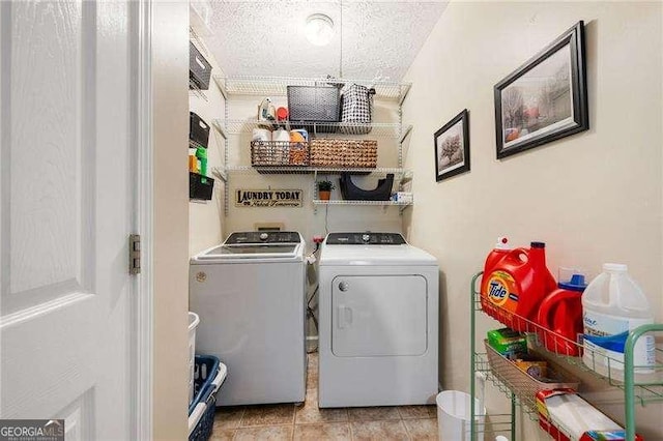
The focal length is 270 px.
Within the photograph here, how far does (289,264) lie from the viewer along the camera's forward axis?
5.77 feet

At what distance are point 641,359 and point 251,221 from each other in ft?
8.40

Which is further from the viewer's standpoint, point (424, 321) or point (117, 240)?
point (424, 321)

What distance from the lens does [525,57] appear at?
1.09m

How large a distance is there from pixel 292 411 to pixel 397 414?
0.68 meters

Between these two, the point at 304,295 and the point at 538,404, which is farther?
the point at 304,295

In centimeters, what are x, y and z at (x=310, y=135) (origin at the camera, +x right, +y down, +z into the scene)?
(-21, -83, 261)

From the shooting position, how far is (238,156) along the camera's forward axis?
266 centimetres

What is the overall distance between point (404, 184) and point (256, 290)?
1.75m

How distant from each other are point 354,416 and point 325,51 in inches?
105

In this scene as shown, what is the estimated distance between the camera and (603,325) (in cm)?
65

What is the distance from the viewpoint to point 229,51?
220 centimetres

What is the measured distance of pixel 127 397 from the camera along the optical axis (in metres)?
0.71

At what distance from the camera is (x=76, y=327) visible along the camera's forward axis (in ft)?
1.85

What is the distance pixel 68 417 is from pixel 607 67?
1.60 metres

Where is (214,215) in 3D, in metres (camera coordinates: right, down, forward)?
(-1.02, -0.04, 2.37)

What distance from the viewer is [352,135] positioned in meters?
2.73

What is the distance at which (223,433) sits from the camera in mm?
1620

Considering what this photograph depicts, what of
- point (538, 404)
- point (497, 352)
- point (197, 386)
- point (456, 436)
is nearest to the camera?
point (538, 404)

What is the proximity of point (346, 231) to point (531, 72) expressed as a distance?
192cm

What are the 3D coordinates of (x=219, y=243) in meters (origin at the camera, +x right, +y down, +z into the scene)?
(-1.03, 0.21, 2.47)

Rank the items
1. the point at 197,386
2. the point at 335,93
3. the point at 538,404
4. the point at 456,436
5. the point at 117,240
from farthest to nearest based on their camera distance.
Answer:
the point at 335,93 > the point at 197,386 > the point at 456,436 > the point at 538,404 > the point at 117,240

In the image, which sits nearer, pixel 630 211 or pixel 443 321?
pixel 630 211
